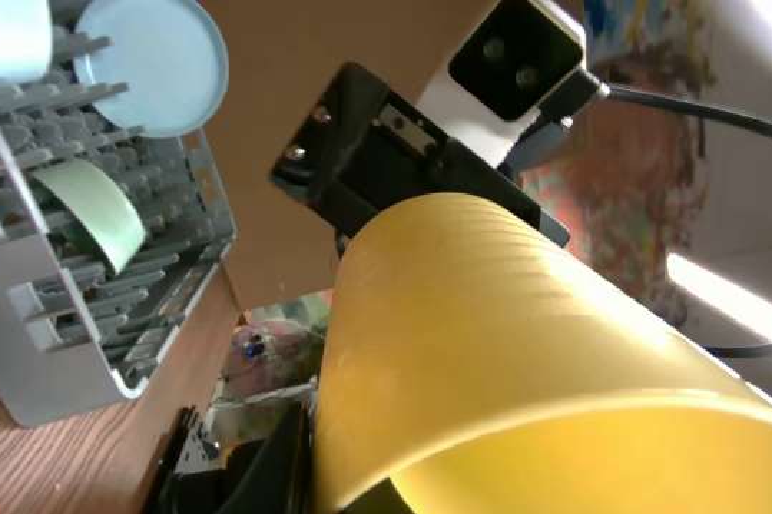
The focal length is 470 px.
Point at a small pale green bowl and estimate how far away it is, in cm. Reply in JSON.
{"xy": [80, 185], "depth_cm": 38.5}
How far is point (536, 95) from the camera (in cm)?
19.9
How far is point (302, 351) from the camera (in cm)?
299.4
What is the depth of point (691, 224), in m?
2.52
